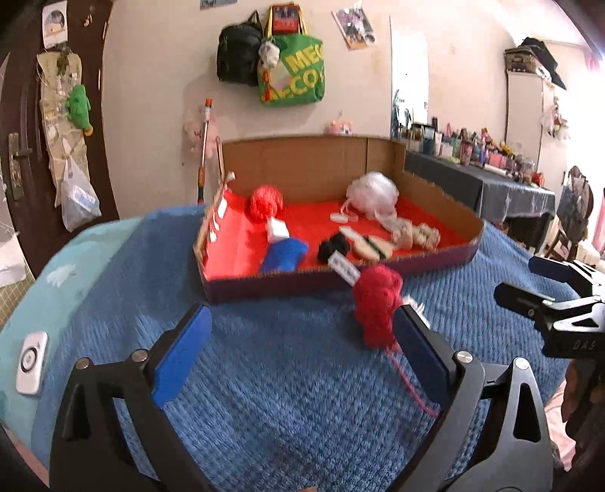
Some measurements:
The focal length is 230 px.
> Distance from the white paper tag @ (343, 267) to the spot at pixel (206, 176)? Reply in plain English. If it isn't there, say "not visible".
Around 114.3 cm.
> At which pixel can you see a red yarn ball, and how far away, in cm? If it isn't there, say "not visible".
(378, 307), 17.8 cm
> What is the distance between the camera and the spot at pixel (113, 145)? Reply in plain English.
Looks like 95.2 cm.
> Tell me how far it is between the spot at pixel (184, 165) and the spot at pixel (461, 340). Reply in plain English.
It comes to 134.1 cm.
